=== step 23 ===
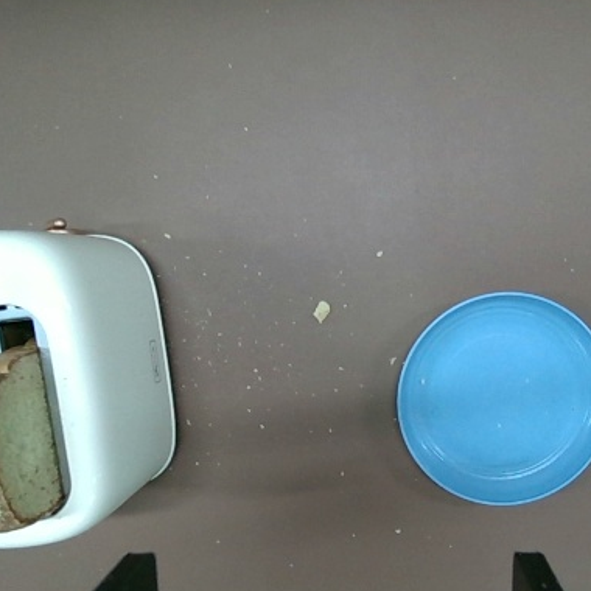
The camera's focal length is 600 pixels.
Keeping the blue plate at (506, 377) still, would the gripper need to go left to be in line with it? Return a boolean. False
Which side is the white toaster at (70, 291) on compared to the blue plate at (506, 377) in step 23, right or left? Left
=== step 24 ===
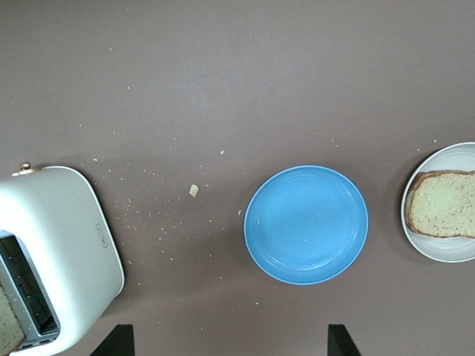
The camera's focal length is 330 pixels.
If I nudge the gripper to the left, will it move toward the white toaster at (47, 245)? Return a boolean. True
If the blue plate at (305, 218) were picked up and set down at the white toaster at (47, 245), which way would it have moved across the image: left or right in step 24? Left
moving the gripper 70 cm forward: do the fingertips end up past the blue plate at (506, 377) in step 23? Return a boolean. True
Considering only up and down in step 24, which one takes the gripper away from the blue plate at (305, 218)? Down
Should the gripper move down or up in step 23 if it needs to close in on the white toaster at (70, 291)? Up
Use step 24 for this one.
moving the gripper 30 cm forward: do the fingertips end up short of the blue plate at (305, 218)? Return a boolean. True
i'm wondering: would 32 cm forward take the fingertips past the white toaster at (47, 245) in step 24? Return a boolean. True
